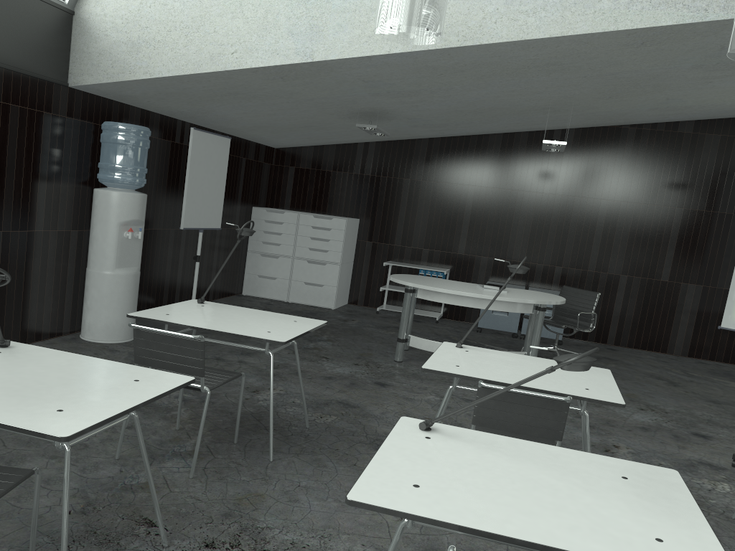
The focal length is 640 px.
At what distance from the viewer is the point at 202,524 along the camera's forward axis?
8.63 ft

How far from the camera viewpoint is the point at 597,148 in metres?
7.71

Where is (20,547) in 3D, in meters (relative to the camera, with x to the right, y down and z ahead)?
(-1.27, 0.99, 2.33)

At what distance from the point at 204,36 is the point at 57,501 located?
129 inches

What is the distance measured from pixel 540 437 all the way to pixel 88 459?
2.13 m

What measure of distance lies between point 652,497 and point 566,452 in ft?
1.05

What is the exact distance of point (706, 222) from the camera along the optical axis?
7461 millimetres

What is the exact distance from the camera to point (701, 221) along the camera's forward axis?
748cm

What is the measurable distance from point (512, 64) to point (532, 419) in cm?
293

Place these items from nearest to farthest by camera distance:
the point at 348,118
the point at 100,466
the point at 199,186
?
1. the point at 100,466
2. the point at 199,186
3. the point at 348,118

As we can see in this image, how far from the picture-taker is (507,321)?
7576mm

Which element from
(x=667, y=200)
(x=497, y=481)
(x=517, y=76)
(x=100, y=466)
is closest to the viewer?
(x=497, y=481)

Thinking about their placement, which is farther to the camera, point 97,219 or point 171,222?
point 171,222

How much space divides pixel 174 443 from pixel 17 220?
230cm

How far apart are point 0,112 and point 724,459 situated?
5344 mm

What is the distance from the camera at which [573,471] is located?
6.28 ft

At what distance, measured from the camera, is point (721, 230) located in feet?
24.4

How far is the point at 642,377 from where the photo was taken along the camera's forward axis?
6277 mm

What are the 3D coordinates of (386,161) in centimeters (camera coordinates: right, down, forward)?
(25, -150, 837)

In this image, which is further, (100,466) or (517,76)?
(517,76)

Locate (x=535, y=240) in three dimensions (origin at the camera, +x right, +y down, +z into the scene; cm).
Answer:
(211, -44, 796)

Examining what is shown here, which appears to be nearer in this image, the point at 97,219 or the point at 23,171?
the point at 23,171

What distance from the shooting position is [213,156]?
6.34 m
